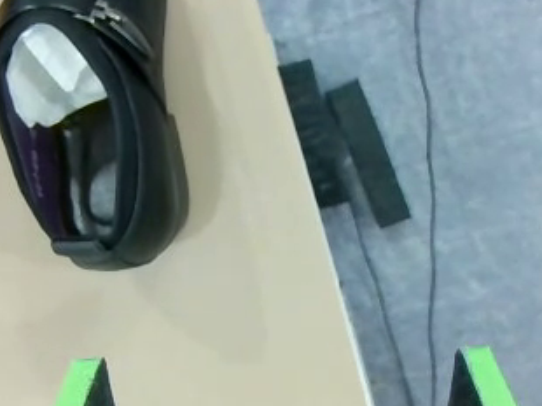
Query: Which is at less depth: the surface at 455,256 or the surface at 72,340? Reply in plain English.
Result: Measured from the camera, the closer of the surface at 455,256 and the surface at 72,340 is the surface at 72,340.
Query: If I'm looking through this camera, how far away is the surface at 504,294? Give it in cm. Reply in plain English.
Result: The range from the camera to the surface at 504,294 is 122.0 centimetres.
Query: I want to know how far the surface at 368,352 is from the camera. Give it in cm. Reply in plain English.
Result: From the look of it, the surface at 368,352 is 127.5 centimetres from the camera.
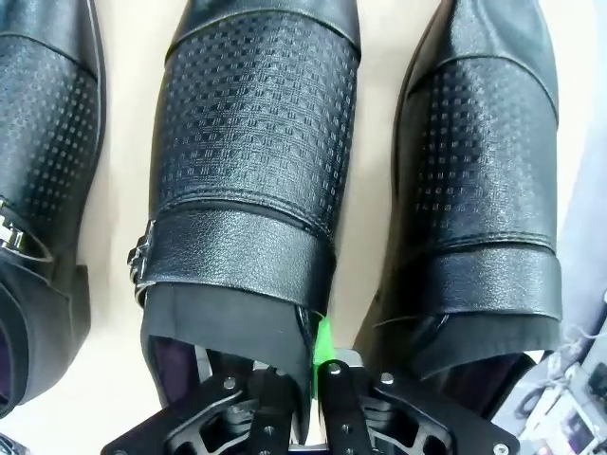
Query: Which is at less depth: the surface at 253,293 or the surface at 356,53? Reply in plain English.
Result: Measured from the camera, the closer of the surface at 253,293 and the surface at 356,53 is the surface at 253,293.
Query: If I'm looking through this camera, how far away is the surface at 41,284? Give it in cm. Reply in plain English.
Result: The range from the camera to the surface at 41,284 is 13.6 centimetres.
Query: I want to know how far the surface at 165,305 is from the camera. Give it in cm. Reply in plain English.
Result: From the look of it, the surface at 165,305 is 9.0 centimetres from the camera.
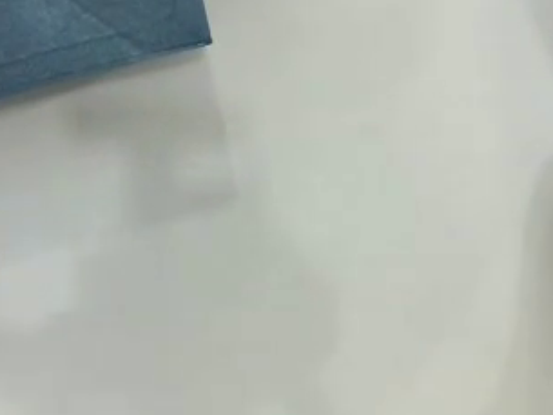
Query: If I'm looking through this camera, how far away is the surface at 432,243? Give it in cm. Reply in plain English.
Result: The range from the camera to the surface at 432,243 is 32.5 centimetres.
Query: I want to know how far the surface at 508,144 is from the camera. Give it in cm. Reply in plain English.
Result: From the look of it, the surface at 508,144 is 33.2 centimetres from the camera.
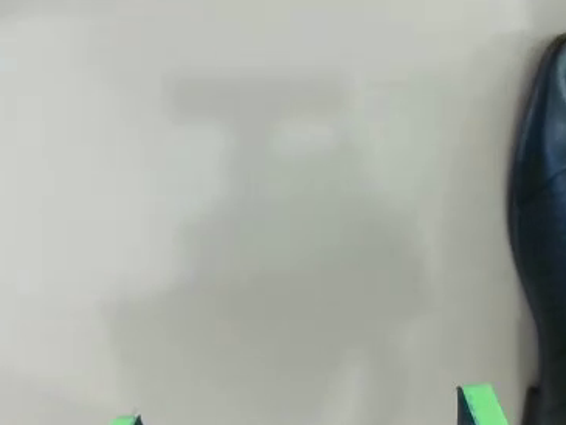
Query: If I'm looking through this camera, how far away is the surface at 393,365? Give it in cm. Reply in plain English.
Result: The range from the camera to the surface at 393,365 is 28.9 centimetres.
Query: I want to know how far the surface at 222,216 is from the camera. Give it in cm. Reply in plain English.
Result: From the look of it, the surface at 222,216 is 27.0 centimetres from the camera.
